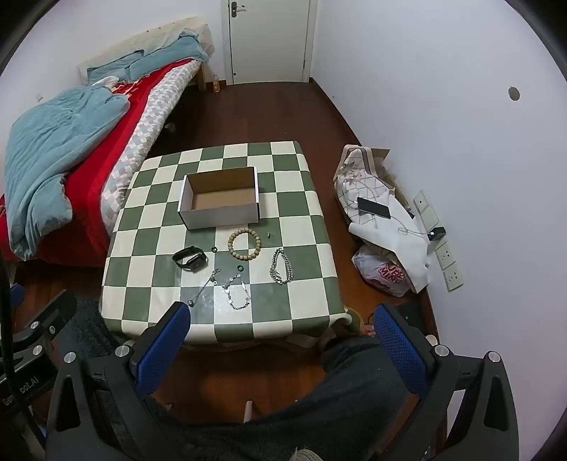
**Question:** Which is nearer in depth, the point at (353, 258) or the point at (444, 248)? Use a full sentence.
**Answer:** Checking the point at (353, 258) against the point at (444, 248), the one with less depth is the point at (444, 248).

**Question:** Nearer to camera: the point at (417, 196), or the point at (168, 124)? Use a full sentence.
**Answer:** Depth-wise, of the point at (417, 196) and the point at (168, 124), the nearer is the point at (417, 196).

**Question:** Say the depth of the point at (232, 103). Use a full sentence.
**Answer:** The camera is separated from the point at (232, 103) by 168.5 centimeters.

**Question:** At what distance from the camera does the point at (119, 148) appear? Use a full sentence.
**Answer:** Looking through the camera, the point at (119, 148) is about 61.5 centimeters away.

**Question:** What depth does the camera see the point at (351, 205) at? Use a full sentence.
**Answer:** The depth of the point at (351, 205) is 88.5 centimeters.

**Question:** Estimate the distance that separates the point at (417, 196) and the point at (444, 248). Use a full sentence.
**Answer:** The distance from the point at (417, 196) to the point at (444, 248) is 26.8 centimeters.

